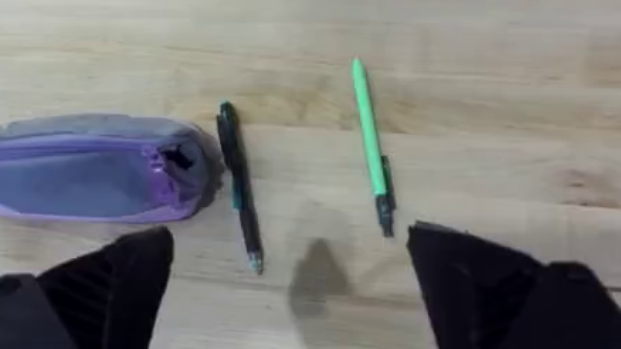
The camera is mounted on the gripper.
The surface at (74, 6) is more remote from the camera than the green pen seen at (370, 143) by 7.2 centimeters.
Going straight from the bag seen at (70, 166) to the dark pen seen at (240, 206) covers 13.1 centimeters.
In this photo, of the dark pen seen at (240, 206) and the bag seen at (70, 166), the one closer to the camera is the bag.
The surface at (277, 87) lies at roughly 43.9 centimeters from the camera.
As far as I can tell, the surface at (611, 264) is 37.9 centimeters from the camera.
When the surface at (101, 29) and the surface at (128, 214) are compared by distance to the camera, the closer is the surface at (128, 214).
The surface at (352, 288) has a depth from the camera of 40.0 centimeters.
